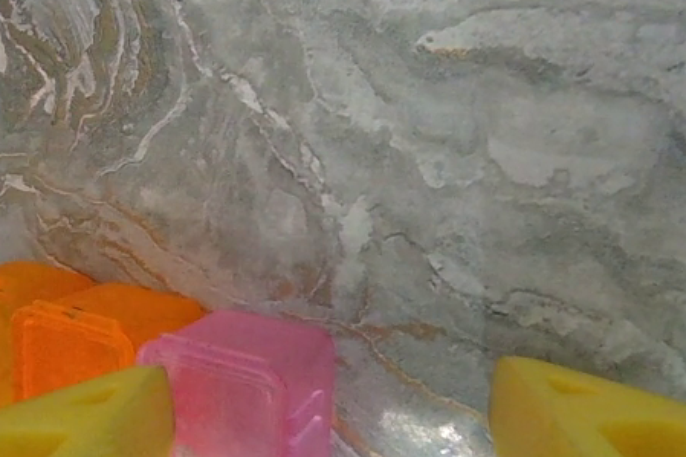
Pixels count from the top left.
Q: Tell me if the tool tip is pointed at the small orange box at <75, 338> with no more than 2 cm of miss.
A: No.
